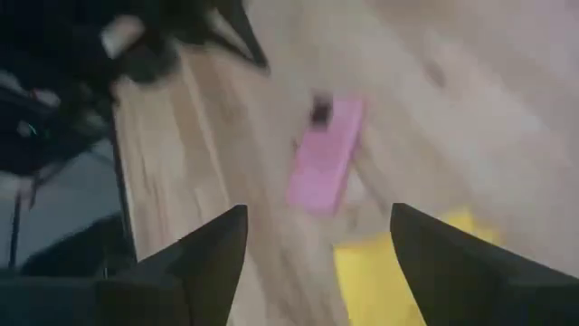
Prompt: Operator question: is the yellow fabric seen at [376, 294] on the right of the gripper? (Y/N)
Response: Y.

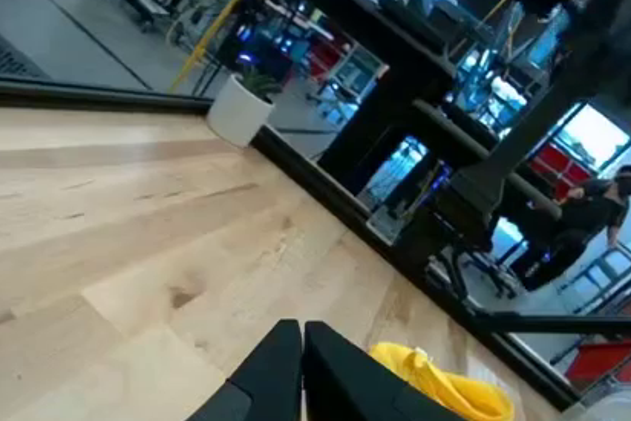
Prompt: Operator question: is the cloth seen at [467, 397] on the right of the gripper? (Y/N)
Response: Y.

